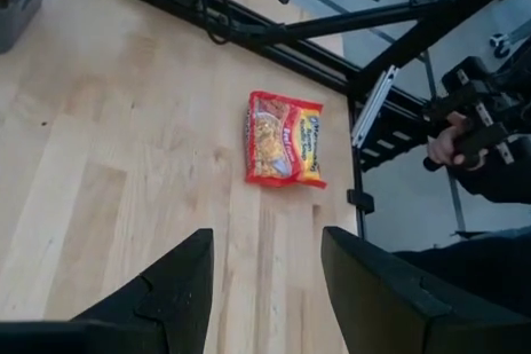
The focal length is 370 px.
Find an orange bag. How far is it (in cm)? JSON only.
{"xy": [282, 120], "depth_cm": 55.0}
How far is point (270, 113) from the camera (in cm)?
55.2
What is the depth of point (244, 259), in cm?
47.8
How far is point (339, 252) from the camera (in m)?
0.091
